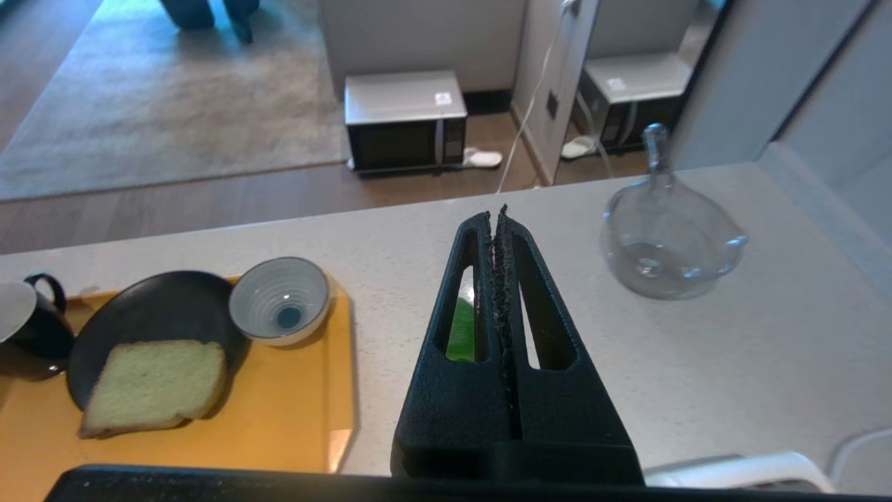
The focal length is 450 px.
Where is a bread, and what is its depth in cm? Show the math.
Pixel: (162, 378)
Edges: (92, 393), (225, 377)
Apparent size = √((225 - 92)² + (393 - 377)²) = 134 px
Physical size ≈ 13.9 cm
Distance from the camera = focal length · physical size / apparent size = 450 · 13.9 / 134 = 46.7 cm
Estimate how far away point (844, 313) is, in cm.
55.5
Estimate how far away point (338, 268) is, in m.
0.645
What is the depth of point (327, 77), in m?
2.345
